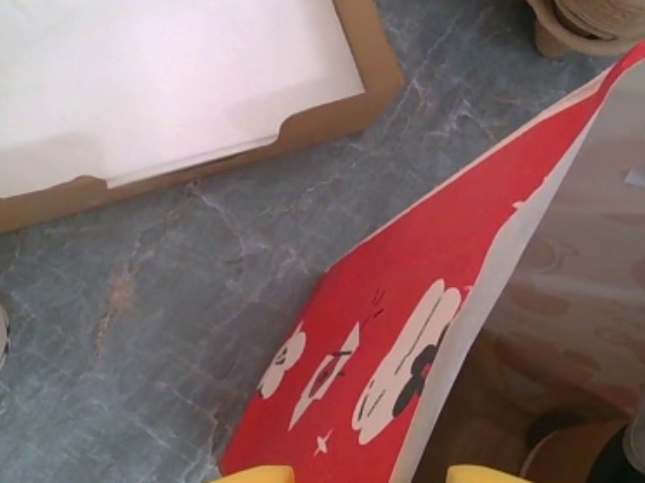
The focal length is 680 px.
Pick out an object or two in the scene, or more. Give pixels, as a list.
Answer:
- gift bag [387, 348]

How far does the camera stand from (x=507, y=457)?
1.005 ft

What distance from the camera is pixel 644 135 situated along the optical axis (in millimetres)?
137

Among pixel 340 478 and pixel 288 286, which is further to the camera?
pixel 288 286

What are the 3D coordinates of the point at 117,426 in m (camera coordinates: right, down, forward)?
(-0.093, 0.085, 0.315)

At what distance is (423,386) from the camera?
0.335 ft

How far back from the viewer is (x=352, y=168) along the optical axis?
36.8 cm

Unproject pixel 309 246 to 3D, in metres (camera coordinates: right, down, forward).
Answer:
(-0.006, 0.003, 0.353)

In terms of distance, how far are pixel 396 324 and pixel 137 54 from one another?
24.4cm

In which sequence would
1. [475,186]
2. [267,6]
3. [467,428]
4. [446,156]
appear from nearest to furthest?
[475,186]
[467,428]
[267,6]
[446,156]

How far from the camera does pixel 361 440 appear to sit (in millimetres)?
121

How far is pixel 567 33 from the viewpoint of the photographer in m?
0.36

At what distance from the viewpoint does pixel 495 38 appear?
40.6 centimetres

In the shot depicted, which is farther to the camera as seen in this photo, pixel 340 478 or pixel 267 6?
pixel 267 6

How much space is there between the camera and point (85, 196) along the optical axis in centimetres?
30.2

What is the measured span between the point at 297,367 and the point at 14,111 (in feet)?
0.59

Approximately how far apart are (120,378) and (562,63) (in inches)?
12.29

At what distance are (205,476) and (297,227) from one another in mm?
129
